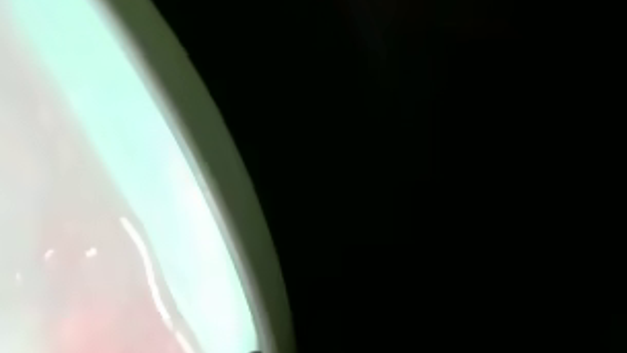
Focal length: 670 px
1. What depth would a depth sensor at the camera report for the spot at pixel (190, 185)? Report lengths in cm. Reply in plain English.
The range from the camera to the spot at pixel (190, 185) is 9.7 cm.
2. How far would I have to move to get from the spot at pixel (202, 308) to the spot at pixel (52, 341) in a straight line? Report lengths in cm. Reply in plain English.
The direct distance between the spot at pixel (202, 308) and the spot at pixel (52, 341) works out to 3.2 cm.
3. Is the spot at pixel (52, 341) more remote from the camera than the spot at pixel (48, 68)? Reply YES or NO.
YES
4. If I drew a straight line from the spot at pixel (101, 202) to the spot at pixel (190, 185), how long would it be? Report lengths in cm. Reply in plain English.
In the real scene, the spot at pixel (101, 202) and the spot at pixel (190, 185) are separated by 1.6 cm, point to point.
